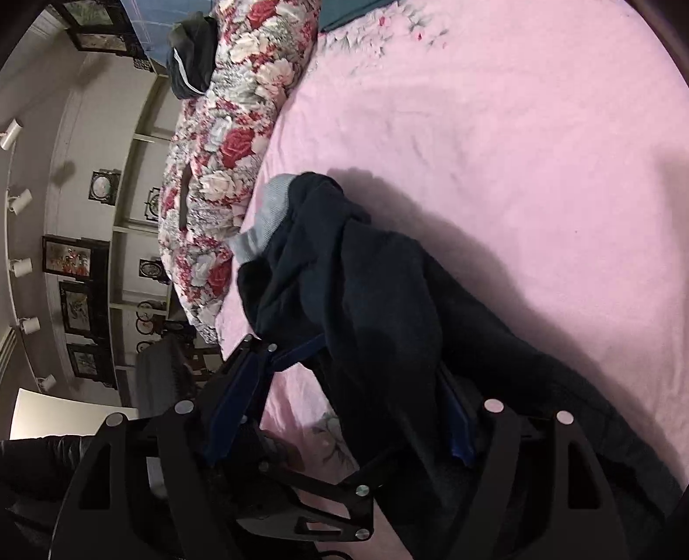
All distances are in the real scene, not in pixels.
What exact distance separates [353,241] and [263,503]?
0.16 m

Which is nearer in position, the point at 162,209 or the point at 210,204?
the point at 210,204

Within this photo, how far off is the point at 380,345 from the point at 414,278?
0.04m

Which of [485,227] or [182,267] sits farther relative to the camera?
[182,267]

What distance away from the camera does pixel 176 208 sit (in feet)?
1.71

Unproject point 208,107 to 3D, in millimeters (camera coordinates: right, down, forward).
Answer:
(-253, -326, 380)

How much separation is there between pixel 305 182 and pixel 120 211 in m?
2.59

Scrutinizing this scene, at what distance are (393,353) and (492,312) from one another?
0.05 metres

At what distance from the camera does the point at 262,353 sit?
198 mm

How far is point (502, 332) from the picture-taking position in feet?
0.35

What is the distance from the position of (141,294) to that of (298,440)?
9.198 ft

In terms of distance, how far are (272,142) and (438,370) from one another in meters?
0.43

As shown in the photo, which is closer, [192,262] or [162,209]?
[192,262]

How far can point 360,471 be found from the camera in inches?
4.90

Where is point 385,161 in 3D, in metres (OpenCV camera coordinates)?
(0.032, -0.092, 0.195)

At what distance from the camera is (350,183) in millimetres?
227

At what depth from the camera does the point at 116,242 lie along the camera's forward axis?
183.0cm

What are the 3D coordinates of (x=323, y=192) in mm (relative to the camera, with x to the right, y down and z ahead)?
(-14, -61, 180)

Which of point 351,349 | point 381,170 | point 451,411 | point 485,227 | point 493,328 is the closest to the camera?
point 451,411

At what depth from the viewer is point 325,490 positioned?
115 mm

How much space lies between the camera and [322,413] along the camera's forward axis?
21.4 cm

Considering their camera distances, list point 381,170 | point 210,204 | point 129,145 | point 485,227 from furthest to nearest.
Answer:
point 129,145
point 210,204
point 381,170
point 485,227

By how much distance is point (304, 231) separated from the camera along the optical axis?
0.19 metres
